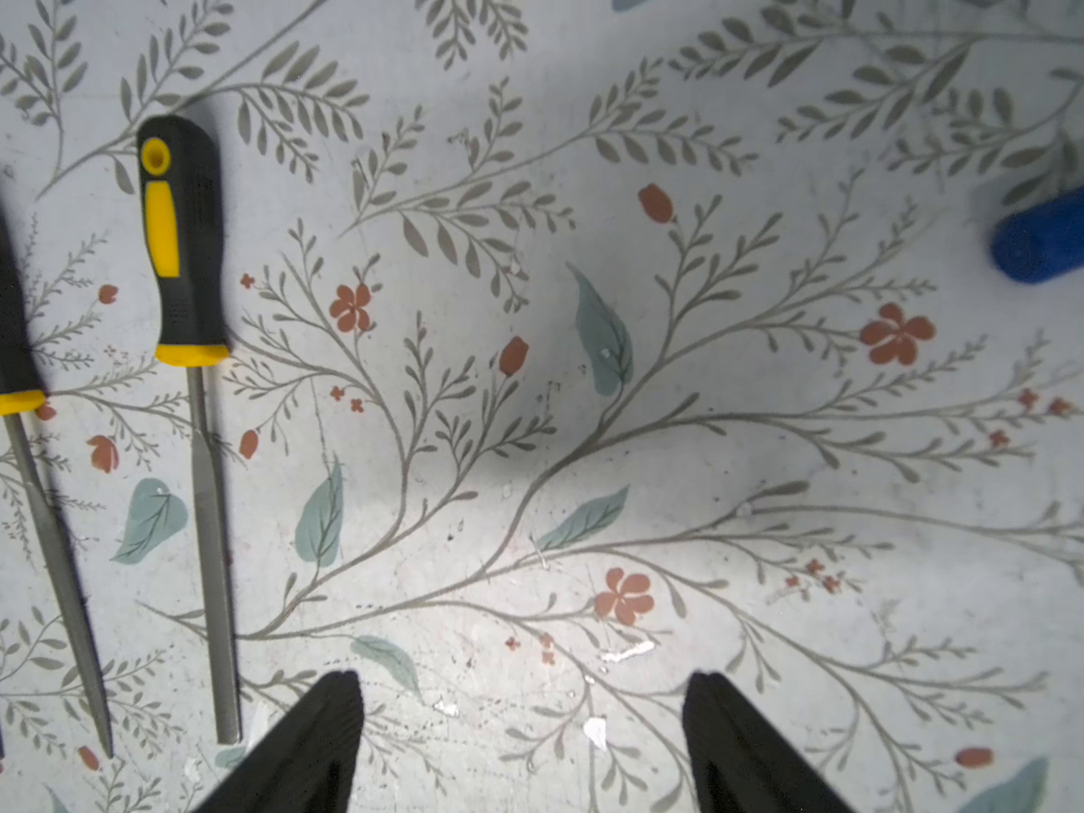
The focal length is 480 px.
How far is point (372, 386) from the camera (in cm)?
14.1
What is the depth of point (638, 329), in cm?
12.8
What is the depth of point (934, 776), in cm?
12.8
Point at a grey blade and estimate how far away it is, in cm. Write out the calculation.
Location: (43, 516)
Opposite edges: (14, 413), (111, 737)
Apparent size = √((111 - 14)² + (737 - 413)²) = 338 px
Real size ≈ 10.9 cm
Depth = focal length · real size / apparent size = 480 · 10.9 / 338 = 15.5 cm
